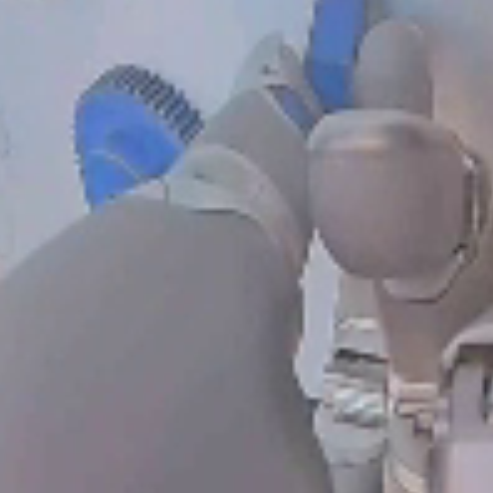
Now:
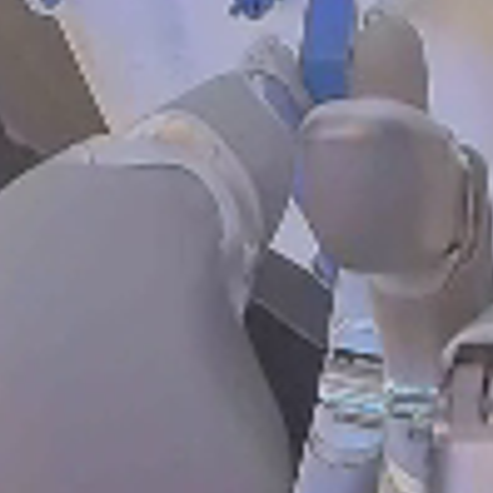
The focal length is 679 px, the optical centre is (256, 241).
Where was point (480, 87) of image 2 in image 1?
[276, 7]
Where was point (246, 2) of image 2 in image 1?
out of view
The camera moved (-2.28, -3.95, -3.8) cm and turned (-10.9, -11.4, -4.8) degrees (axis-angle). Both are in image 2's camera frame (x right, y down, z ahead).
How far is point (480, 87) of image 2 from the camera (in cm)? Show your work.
Same point in image 1: (276, 7)
Lens distortion: too large to triangulate
Depth by eye ~ 18.8 cm
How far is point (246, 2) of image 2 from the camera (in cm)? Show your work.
Same point in image 1: out of view, so can't triangulate
Depth by eye ~ 22.2 cm
